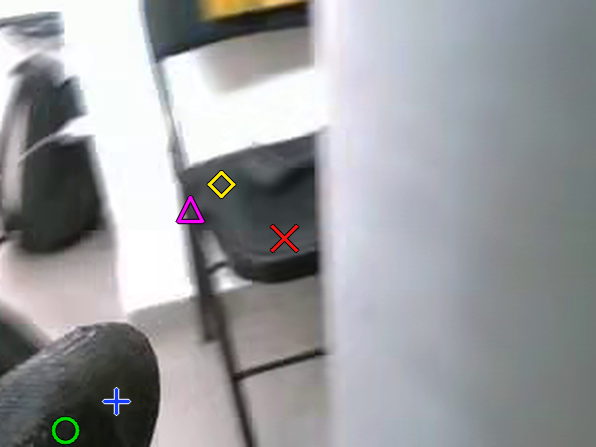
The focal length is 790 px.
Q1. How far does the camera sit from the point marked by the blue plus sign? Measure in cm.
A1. About 8.7 cm

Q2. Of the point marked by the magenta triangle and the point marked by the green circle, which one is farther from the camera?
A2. The point marked by the magenta triangle

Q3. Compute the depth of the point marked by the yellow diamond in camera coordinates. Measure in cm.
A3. About 92.4 cm

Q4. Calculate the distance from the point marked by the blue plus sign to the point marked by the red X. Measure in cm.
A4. About 77.4 cm

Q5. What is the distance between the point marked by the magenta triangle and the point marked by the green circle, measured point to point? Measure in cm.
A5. About 86.6 cm

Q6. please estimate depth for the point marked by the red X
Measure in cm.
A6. About 86.2 cm

